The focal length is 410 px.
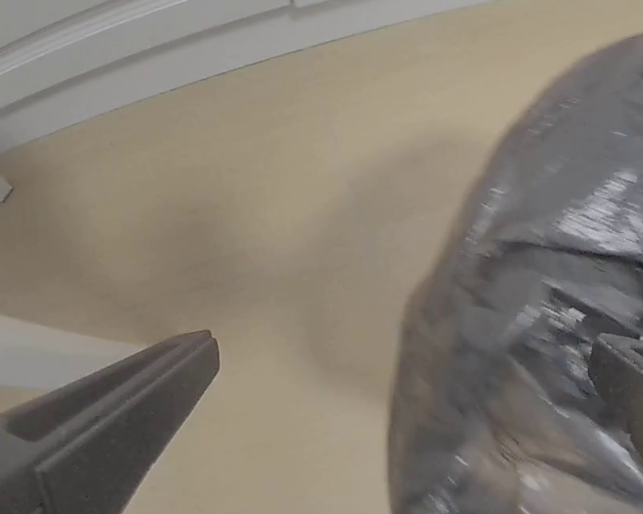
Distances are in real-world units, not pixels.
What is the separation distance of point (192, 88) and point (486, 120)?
36.6 cm

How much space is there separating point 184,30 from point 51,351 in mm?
343

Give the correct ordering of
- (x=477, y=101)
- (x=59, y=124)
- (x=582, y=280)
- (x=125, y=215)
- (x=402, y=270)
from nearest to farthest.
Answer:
(x=582, y=280), (x=402, y=270), (x=477, y=101), (x=125, y=215), (x=59, y=124)

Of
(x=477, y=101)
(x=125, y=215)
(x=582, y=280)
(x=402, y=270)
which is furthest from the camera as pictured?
(x=125, y=215)

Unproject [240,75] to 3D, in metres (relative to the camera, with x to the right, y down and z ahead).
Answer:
(-0.109, -0.221, 0.488)

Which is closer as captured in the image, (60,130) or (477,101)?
(477,101)

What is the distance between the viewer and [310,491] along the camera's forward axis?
359 mm

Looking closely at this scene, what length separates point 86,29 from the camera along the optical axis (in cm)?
36.7

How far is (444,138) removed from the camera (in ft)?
1.382

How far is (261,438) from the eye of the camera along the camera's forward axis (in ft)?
1.239

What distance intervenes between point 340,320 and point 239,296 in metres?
0.102

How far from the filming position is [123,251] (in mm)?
450

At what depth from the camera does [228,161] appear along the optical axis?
18.00 inches

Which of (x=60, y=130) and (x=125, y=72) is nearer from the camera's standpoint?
(x=125, y=72)

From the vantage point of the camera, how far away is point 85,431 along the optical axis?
0.065 m

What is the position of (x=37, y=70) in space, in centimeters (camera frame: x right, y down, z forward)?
(-32.9, -18.4, 39.6)

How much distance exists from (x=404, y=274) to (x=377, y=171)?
0.370ft

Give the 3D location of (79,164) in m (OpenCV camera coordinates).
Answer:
(-0.312, -0.101, 0.494)

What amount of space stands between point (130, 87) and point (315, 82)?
23.4cm

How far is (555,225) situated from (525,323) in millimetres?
33

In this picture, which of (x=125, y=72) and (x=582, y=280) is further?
(x=125, y=72)

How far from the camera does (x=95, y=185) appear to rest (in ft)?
1.577

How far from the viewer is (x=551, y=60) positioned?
16.54 inches
